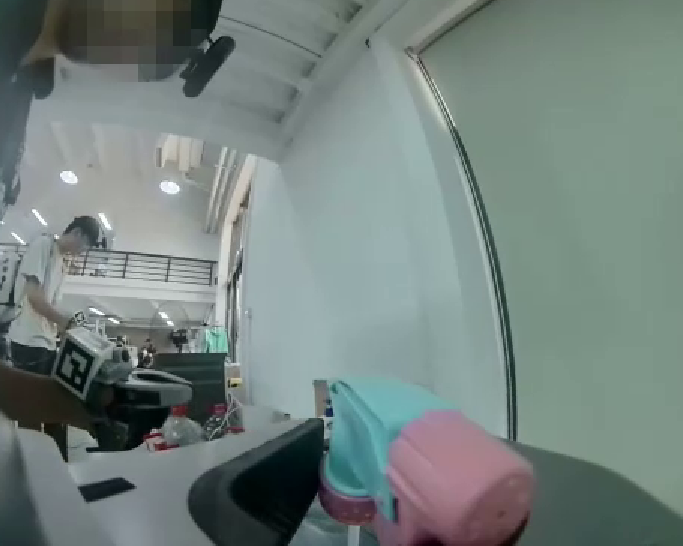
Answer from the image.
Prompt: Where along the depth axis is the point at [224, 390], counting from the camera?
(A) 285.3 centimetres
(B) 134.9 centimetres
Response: B

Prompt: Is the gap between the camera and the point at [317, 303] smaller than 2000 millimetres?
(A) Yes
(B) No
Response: A

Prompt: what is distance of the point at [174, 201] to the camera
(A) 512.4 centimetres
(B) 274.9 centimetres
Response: A

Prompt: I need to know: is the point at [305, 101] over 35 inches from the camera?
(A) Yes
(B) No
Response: A

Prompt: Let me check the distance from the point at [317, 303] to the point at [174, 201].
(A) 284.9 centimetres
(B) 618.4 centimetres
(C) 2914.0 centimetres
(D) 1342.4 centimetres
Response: B

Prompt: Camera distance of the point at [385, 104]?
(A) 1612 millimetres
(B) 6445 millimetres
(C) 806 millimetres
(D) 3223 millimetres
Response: C

